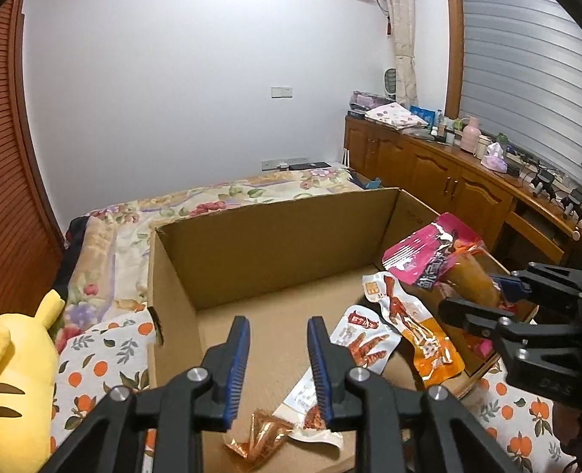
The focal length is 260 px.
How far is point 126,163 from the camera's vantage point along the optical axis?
1.61 meters

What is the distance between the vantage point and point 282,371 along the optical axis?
24.3 centimetres

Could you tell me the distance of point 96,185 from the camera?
1572 mm

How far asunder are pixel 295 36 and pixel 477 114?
1.45 metres

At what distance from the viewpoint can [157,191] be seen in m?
1.84

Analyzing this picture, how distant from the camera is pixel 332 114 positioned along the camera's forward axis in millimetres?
2086

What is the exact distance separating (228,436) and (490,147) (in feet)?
5.34

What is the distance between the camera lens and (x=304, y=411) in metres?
0.19

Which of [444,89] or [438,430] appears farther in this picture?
[444,89]

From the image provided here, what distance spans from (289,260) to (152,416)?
0.879 feet

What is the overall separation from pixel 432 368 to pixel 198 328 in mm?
272

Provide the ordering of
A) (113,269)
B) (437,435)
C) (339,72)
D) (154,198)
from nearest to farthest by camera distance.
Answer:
(437,435) < (113,269) < (154,198) < (339,72)

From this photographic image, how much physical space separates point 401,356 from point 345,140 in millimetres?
2238

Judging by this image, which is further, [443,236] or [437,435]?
[443,236]

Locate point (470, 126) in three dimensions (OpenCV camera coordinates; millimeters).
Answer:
(1160, -733, 1295)

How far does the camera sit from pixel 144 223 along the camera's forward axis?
0.98 m

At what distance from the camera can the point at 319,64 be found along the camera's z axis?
1.79m

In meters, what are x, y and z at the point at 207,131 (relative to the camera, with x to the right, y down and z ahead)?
(-0.609, -0.790, 1.776)

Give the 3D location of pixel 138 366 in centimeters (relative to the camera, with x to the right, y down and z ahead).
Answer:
(-17.0, 14.2, 23.0)

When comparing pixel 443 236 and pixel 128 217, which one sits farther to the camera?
pixel 128 217

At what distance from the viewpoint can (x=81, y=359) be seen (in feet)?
0.72

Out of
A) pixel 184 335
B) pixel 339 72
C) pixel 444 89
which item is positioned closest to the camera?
pixel 184 335

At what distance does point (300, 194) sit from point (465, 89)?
5.061 feet
